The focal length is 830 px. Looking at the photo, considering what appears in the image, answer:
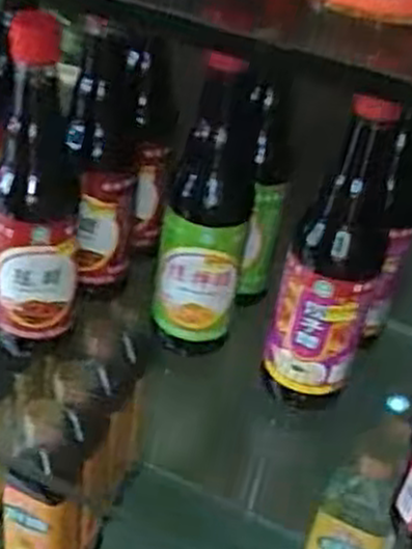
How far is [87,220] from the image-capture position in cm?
61.0

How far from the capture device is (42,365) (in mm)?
705

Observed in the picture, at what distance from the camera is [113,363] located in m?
0.767

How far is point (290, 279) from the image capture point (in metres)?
0.550

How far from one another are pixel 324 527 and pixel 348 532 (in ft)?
0.067

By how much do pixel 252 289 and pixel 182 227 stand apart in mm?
129

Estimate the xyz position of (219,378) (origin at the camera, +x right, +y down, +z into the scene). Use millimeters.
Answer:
(13, 104, 819)

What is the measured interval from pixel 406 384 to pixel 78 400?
30.7cm

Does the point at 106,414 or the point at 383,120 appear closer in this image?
the point at 383,120

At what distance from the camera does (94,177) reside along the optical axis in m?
0.587

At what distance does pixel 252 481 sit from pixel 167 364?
6.53 inches

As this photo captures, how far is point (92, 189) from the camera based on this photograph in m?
0.592

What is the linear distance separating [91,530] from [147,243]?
0.905ft

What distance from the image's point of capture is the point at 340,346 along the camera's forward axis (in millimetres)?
574

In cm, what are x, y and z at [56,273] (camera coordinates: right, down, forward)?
(-10.3, 0.0, 56.6)

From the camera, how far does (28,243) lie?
0.541 metres

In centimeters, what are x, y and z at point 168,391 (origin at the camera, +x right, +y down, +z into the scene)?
(-3.8, 12.0, 83.5)

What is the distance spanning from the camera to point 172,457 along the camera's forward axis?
0.873 m

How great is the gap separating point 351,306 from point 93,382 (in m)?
0.275
